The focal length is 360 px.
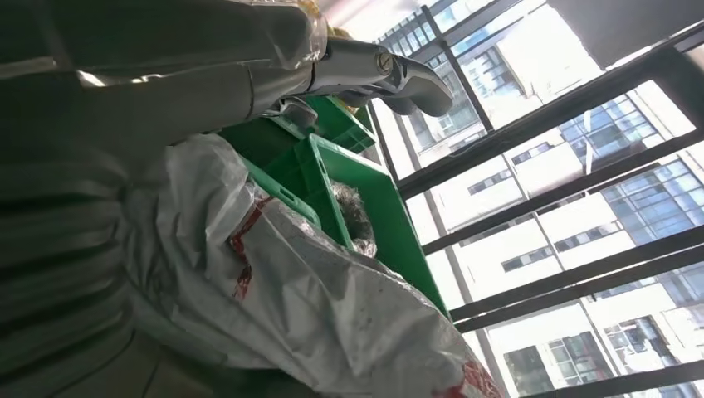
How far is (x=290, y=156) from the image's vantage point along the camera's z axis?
55.2 cm
